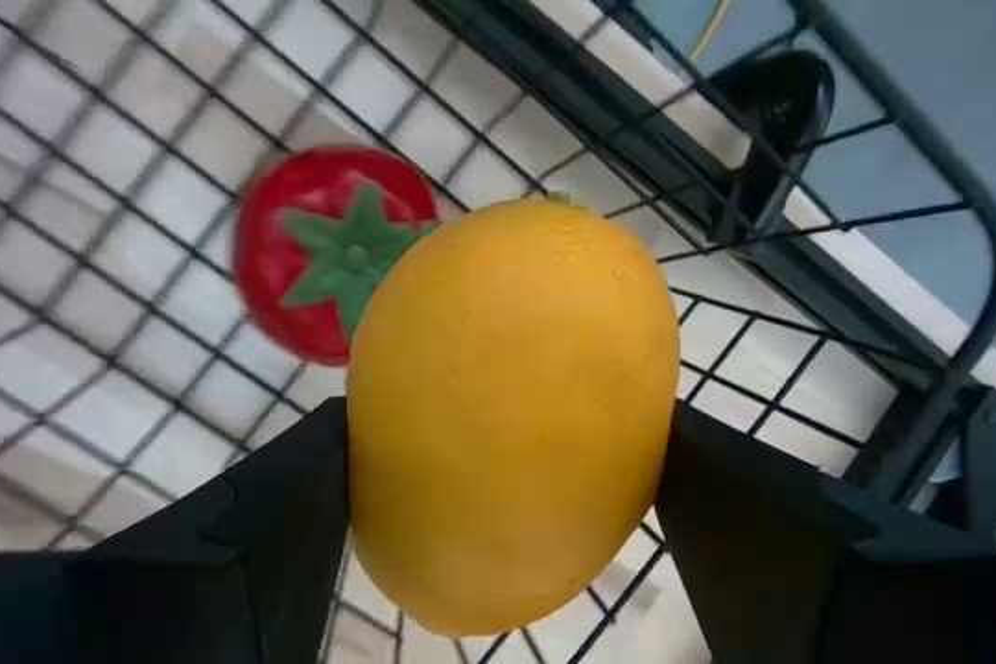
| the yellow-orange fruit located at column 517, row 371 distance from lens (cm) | 8.1 |
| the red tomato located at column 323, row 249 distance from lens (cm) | 16.6 |
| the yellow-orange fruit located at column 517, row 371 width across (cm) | 5.1 |
